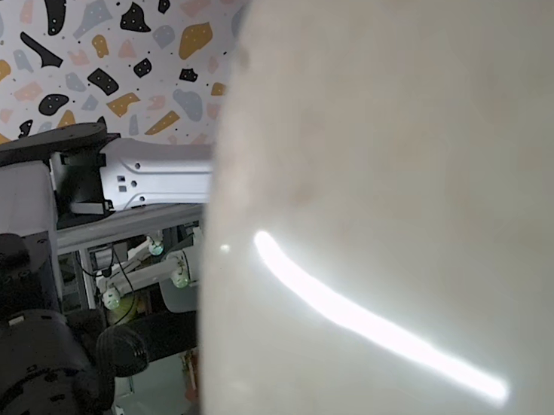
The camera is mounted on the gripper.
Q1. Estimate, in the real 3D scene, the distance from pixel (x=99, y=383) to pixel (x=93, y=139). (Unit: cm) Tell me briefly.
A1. Around 33.4 cm, point to point.

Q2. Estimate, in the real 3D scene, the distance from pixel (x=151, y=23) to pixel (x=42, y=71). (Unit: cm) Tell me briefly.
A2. Around 16.5 cm, point to point.

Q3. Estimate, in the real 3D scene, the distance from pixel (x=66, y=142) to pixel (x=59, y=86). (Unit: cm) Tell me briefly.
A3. Around 23.9 cm, point to point.

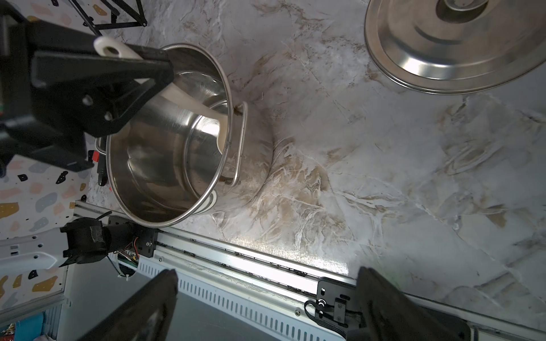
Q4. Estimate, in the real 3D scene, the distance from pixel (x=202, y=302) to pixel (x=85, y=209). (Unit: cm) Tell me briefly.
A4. Around 53.9 cm, point to point.

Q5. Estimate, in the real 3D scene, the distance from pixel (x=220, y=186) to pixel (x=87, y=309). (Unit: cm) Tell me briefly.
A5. Around 70.0 cm, point to point.

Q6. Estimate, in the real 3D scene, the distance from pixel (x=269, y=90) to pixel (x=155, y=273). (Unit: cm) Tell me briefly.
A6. Around 50.3 cm, point to point.

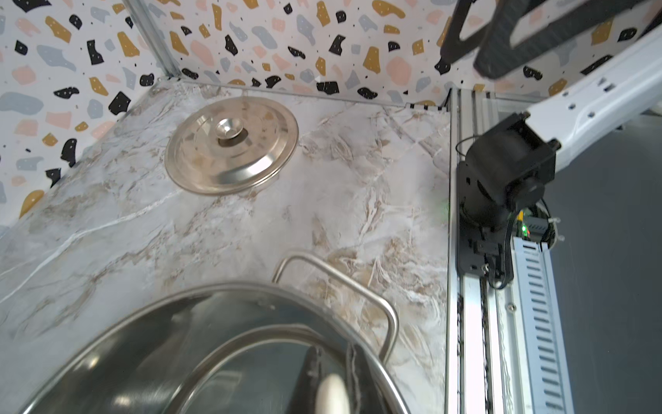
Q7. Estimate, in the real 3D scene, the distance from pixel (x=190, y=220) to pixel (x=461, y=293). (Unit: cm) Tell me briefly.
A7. Around 42.6 cm, point to point.

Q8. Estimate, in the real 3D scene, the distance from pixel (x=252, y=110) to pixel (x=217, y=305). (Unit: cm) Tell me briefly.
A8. Around 43.1 cm, point to point.

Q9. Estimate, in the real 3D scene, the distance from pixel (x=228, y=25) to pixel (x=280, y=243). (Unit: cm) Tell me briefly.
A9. Around 49.6 cm, point to point.

